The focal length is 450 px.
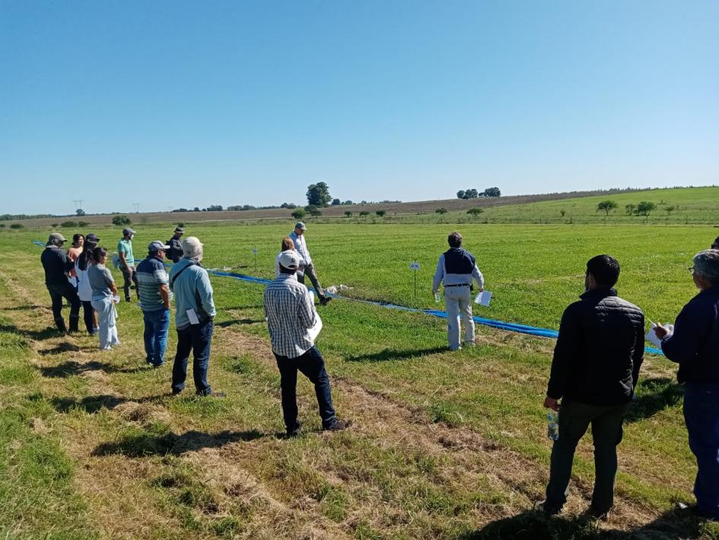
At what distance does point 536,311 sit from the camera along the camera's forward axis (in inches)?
472

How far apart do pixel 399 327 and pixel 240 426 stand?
17.9ft

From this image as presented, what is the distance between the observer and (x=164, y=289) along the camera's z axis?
293 inches

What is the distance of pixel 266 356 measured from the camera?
8.37 m

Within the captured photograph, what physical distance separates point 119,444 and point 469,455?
12.9ft

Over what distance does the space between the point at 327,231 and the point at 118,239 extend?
2068cm

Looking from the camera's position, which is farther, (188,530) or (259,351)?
(259,351)

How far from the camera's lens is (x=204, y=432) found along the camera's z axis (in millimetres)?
5465

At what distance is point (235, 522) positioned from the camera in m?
3.80

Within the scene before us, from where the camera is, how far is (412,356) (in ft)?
27.1

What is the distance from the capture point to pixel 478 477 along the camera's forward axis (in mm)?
4484

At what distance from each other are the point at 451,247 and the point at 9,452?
6859 millimetres

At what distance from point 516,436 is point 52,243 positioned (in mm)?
10370

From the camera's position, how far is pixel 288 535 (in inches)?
146

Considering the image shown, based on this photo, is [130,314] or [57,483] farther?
[130,314]

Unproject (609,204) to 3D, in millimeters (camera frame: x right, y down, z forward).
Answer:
(43702, -11424, 78000)

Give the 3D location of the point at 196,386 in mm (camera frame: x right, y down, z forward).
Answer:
(-2332, 1667, 6398)

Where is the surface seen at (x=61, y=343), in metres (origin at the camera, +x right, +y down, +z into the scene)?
(-6.22, 1.52, 9.31)

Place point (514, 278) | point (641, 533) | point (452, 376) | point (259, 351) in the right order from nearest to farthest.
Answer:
point (641, 533) < point (452, 376) < point (259, 351) < point (514, 278)

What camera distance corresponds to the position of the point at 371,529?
3766 millimetres

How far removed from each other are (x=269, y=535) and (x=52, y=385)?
5.02m

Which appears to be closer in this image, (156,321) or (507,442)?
(507,442)

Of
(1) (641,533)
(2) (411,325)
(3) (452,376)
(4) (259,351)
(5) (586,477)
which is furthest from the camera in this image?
(2) (411,325)
